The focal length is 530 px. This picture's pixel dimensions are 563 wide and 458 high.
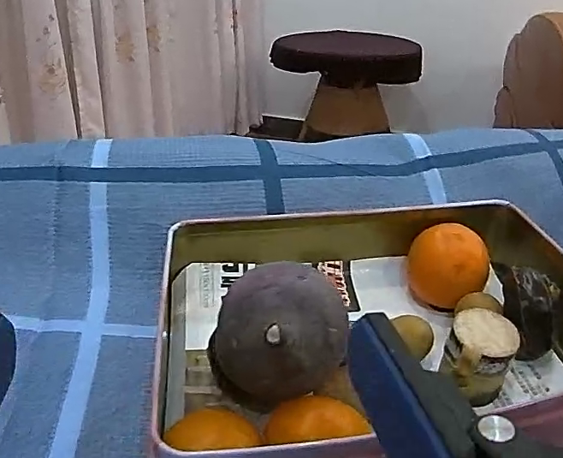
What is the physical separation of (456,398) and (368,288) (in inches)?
8.09

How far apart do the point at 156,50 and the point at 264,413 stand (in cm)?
172.4

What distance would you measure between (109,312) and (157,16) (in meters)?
1.665

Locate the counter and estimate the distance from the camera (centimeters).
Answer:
(37, 258), 28.6 centimeters

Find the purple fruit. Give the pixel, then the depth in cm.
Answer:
(282,332), 18.4 cm

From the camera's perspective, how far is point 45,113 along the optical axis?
1.260 metres

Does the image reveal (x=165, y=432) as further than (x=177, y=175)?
No

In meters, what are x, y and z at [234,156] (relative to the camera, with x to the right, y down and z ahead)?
(-0.029, -0.045, 0.325)

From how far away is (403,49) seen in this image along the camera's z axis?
196.4 centimetres

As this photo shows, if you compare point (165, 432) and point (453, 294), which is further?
point (453, 294)

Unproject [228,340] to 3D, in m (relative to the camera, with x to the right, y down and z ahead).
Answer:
(-0.019, 0.042, 0.196)

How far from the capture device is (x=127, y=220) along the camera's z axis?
30.0cm

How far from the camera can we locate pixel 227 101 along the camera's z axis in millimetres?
2307

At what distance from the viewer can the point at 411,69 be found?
1.946 metres

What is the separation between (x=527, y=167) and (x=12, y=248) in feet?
1.111

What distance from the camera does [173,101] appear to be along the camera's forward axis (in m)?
1.938

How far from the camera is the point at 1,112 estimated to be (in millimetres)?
1164

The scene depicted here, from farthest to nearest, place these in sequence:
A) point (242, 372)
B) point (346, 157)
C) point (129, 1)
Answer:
point (129, 1)
point (346, 157)
point (242, 372)

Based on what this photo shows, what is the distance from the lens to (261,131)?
2563 mm
